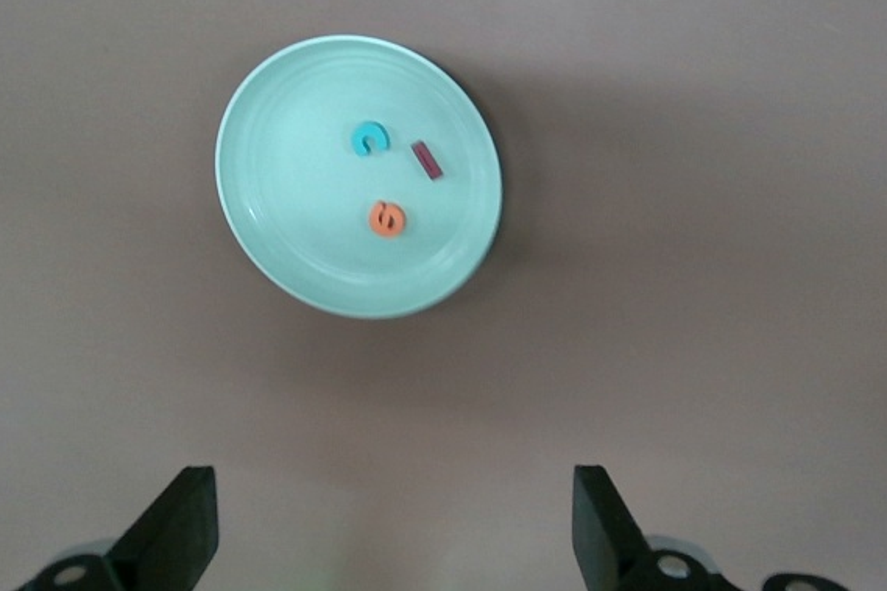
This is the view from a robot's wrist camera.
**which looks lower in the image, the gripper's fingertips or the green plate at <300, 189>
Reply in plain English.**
In the image, the gripper's fingertips appear lower than the green plate at <300, 189>.

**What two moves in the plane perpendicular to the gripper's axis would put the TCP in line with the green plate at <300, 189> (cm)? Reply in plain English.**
In the gripper's frame, pointing the fingers straight at the green plate at <300, 189> calls for a shift of 8.7 cm to the left and 8.2 cm up.

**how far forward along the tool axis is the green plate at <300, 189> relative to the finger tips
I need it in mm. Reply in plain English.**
The gripper's remaining advance to be level with the green plate at <300, 189> is 276 mm.

